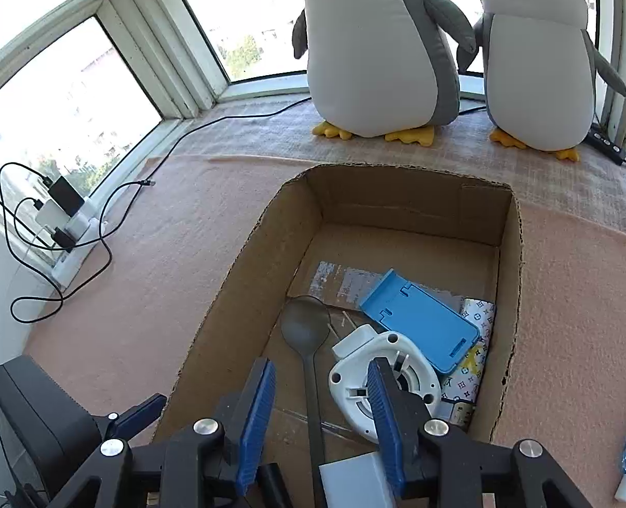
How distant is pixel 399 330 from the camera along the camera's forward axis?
192mm

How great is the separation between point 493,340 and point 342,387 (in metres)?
0.094

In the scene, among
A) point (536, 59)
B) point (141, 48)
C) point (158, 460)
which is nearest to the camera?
point (158, 460)

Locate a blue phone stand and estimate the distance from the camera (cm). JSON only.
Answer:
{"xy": [423, 323], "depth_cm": 18.7}

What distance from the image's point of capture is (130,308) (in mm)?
316

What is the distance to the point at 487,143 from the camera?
0.966ft

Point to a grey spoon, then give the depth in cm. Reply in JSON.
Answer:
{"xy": [306, 328], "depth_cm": 22.8}

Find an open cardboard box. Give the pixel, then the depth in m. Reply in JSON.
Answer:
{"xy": [511, 287], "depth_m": 0.151}

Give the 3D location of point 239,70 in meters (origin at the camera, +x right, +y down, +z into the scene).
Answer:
(-0.146, -0.368, 0.552)

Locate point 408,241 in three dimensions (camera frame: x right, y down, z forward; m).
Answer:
(0.075, -0.011, 0.244)

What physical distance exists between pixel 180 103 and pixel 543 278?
66.5 cm

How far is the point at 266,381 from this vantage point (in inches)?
3.88

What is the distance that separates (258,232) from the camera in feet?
0.729

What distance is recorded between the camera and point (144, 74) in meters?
0.501

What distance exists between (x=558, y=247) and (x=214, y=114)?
0.588 meters

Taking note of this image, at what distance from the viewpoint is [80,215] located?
415 mm

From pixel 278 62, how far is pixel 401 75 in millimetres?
321

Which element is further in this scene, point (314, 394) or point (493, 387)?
point (314, 394)

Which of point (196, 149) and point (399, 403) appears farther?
point (196, 149)

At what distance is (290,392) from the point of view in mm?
203

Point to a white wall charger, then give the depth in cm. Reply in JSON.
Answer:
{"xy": [355, 494], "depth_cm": 13.1}
